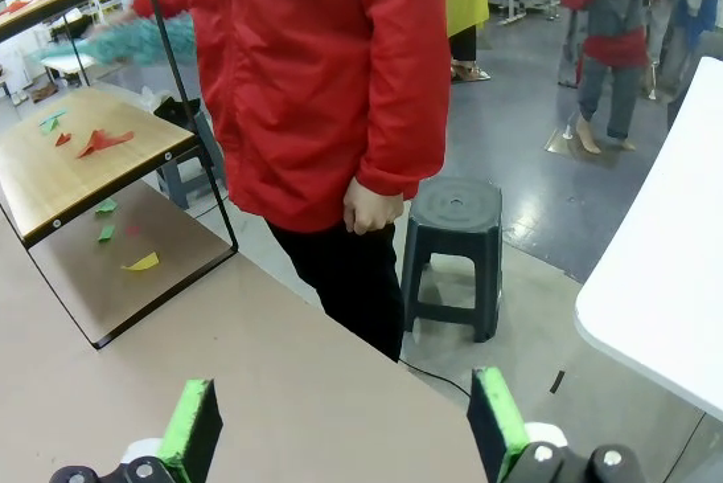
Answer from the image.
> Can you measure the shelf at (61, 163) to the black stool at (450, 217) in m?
Approximately 1.027 m.
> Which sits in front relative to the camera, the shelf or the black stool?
It looks like the shelf is nearer.
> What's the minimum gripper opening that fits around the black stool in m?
It's about 0.277 m across.
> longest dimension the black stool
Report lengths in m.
0.441 m, roughly.
